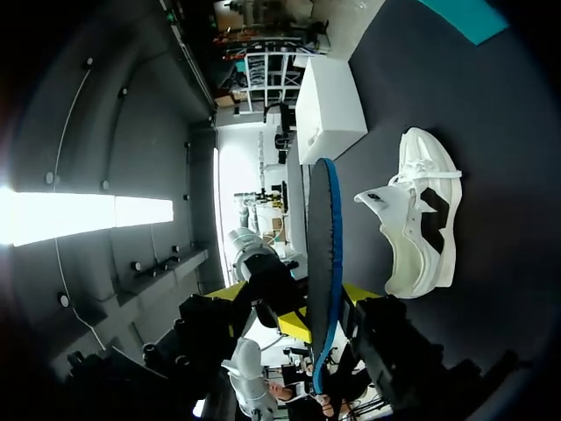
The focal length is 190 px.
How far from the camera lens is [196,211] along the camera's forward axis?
14.744 ft

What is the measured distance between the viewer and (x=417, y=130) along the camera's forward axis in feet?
0.759

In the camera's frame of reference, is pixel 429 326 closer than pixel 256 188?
Yes

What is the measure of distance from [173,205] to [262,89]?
333.7 centimetres

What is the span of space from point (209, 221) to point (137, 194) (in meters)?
2.342

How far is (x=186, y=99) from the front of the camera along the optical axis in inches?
121.25

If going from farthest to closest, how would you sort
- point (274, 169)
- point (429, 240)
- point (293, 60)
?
point (274, 169) > point (293, 60) > point (429, 240)

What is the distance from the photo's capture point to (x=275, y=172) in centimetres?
416.1

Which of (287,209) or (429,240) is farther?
(287,209)

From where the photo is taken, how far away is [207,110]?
3952 millimetres

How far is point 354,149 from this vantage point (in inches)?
22.27

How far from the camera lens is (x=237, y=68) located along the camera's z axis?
248.4 centimetres

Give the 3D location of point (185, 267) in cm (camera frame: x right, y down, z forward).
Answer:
(-229.9, 108.8, 332.6)

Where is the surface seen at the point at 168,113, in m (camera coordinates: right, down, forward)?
(-2.871, -2.351, 3.026)

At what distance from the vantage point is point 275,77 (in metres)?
3.407

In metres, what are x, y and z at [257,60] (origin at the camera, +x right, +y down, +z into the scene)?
(-0.652, -2.777, 2.390)

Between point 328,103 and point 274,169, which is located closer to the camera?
point 328,103

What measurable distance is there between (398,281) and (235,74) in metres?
3.907

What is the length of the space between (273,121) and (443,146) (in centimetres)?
375.0

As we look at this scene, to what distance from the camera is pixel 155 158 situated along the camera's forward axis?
9.332ft

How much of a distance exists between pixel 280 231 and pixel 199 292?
2.955 meters

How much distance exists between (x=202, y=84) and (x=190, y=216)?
346.0 cm

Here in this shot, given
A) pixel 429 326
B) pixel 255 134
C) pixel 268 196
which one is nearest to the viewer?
pixel 429 326
